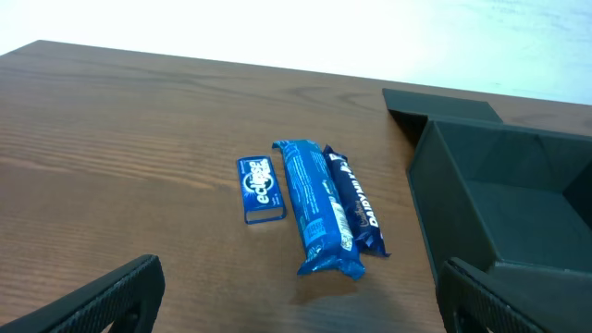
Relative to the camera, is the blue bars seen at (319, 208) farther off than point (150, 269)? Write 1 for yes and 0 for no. 1
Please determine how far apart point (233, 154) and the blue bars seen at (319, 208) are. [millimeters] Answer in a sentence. The distance is about 159 mm.
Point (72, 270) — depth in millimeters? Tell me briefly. About 244 mm.
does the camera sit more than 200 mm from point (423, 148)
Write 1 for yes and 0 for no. 1
